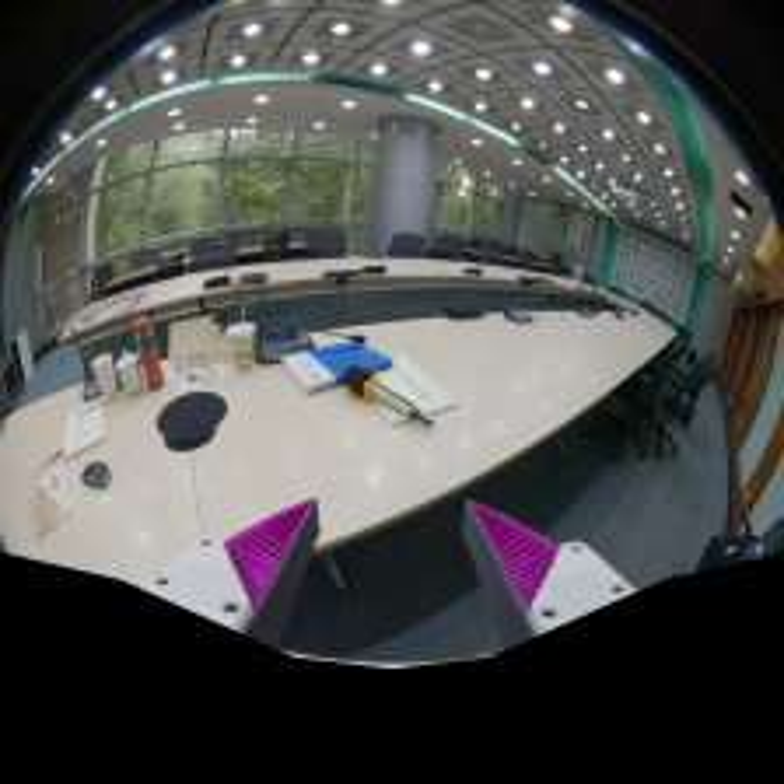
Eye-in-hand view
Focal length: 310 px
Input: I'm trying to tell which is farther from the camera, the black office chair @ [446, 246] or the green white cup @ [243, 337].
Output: The black office chair.
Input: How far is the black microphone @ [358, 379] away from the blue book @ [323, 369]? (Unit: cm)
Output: 15.0 cm.
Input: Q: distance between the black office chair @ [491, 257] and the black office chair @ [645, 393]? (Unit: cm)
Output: 319.7 cm.
